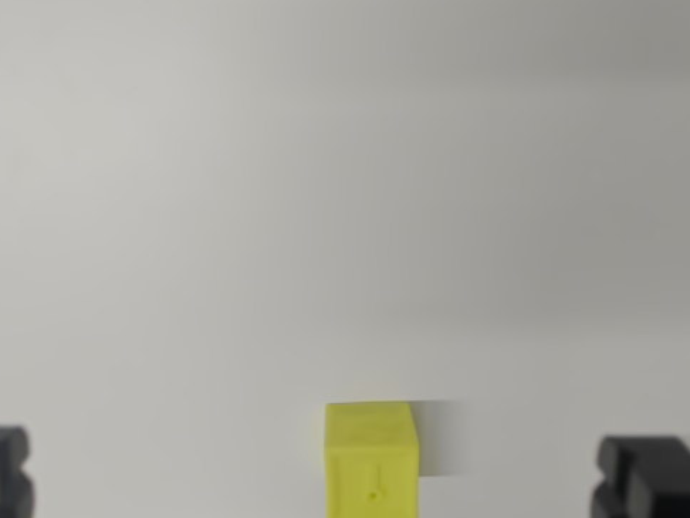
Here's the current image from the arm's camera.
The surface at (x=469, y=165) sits 418 mm from the camera.
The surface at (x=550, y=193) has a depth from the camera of 424 mm.
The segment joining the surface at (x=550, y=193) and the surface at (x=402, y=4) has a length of 137 mm.
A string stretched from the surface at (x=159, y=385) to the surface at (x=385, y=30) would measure 255 mm.
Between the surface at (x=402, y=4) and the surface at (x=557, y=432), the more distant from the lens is the surface at (x=557, y=432).
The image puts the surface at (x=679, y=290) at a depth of 441 mm.
